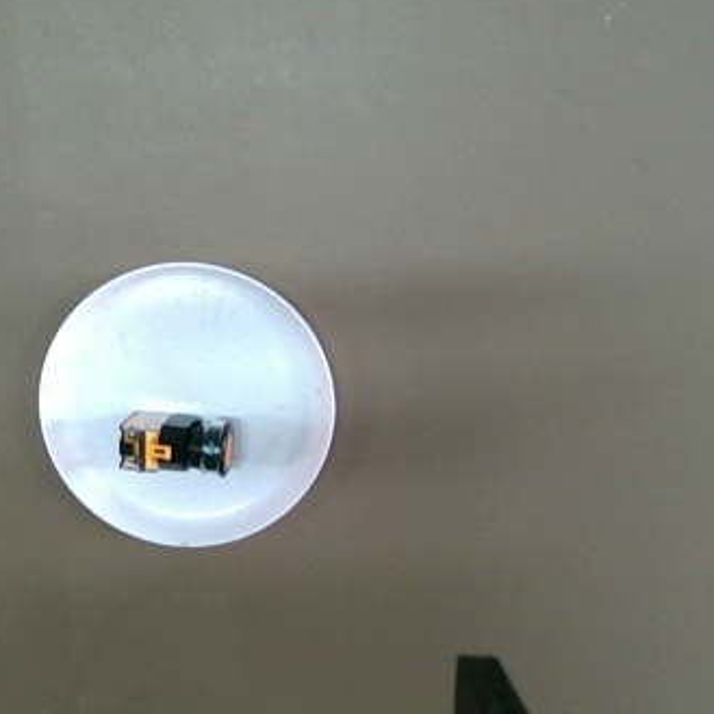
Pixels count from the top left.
(1) Is the plate located at (202, 339) on the gripper's line, within 31 mm?
Solution: no
(2) How far does the arm still need to advance before the fingertips are even with the plate located at (202, 339), in millimeters? Roughly is fine.
Solution: 375 mm or so.
